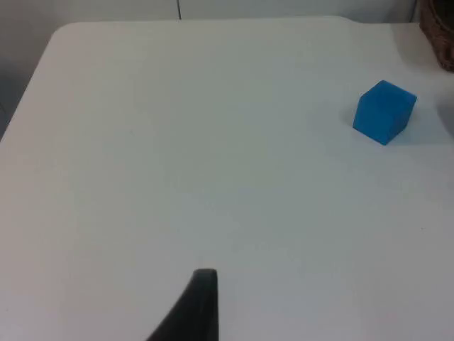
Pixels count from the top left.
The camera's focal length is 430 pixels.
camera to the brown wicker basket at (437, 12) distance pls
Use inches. ~23.7 inches
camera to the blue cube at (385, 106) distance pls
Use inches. ~20.4 inches
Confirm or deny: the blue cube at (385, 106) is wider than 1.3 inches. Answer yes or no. yes
